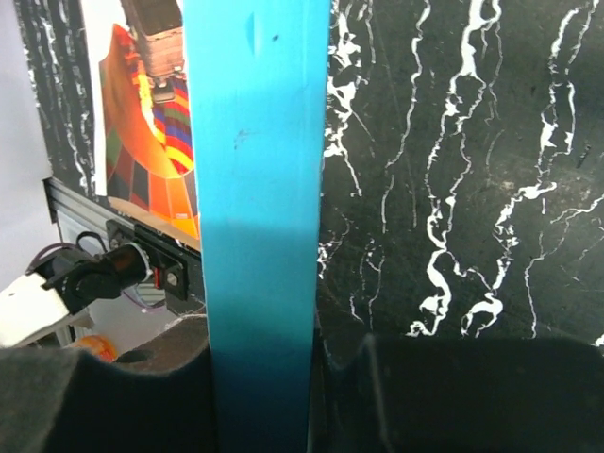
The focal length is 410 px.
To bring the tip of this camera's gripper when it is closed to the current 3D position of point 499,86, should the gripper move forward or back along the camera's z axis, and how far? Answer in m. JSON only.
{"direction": "forward", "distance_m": 0.126}

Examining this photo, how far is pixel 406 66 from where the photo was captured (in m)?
0.307

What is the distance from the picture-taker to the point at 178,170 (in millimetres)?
507

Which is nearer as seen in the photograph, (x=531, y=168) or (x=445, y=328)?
(x=445, y=328)

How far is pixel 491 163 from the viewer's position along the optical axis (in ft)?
0.963

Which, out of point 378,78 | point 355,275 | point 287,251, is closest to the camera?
point 287,251

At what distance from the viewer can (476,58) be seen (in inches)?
10.94

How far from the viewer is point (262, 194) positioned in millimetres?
79

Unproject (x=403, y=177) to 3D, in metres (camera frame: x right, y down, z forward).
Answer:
(0.083, -0.040, 0.338)

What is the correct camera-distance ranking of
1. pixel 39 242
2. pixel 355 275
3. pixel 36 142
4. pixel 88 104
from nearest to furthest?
pixel 355 275
pixel 88 104
pixel 36 142
pixel 39 242

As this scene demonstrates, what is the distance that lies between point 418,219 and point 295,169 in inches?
11.09

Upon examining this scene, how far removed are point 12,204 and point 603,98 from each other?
86.6 cm

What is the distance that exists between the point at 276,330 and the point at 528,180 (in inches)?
10.14

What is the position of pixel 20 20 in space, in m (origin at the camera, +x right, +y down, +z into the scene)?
(-0.444, -0.324, 0.634)

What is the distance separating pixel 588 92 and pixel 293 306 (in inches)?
10.08

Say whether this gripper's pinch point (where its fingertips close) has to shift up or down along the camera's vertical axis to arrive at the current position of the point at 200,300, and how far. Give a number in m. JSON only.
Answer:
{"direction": "down", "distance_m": 0.088}

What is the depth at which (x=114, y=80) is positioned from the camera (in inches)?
20.73

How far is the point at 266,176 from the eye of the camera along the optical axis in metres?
0.078

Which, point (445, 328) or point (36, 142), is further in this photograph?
point (36, 142)

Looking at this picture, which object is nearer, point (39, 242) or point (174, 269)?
point (174, 269)

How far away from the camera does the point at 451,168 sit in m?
0.311

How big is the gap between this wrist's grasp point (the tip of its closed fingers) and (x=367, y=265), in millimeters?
251

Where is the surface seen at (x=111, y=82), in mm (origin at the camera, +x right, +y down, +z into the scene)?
(-249, -188, 531)

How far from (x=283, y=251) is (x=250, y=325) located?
1.9cm

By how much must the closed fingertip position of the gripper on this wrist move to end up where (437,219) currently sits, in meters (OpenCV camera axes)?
(0.119, -0.025, 0.183)

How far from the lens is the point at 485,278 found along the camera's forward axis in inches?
12.73

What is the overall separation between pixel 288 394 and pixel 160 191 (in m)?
0.496
